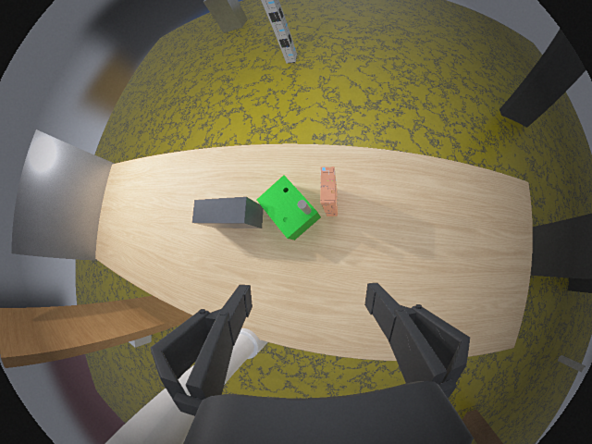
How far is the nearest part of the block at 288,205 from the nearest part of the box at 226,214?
~1 centimeter
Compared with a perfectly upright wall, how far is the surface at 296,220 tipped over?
~89°
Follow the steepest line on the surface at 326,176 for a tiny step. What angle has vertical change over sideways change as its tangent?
~0°
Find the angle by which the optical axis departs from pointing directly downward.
~15°
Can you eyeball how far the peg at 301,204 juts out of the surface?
~6 centimeters
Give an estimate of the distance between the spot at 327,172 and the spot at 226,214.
~24 centimeters
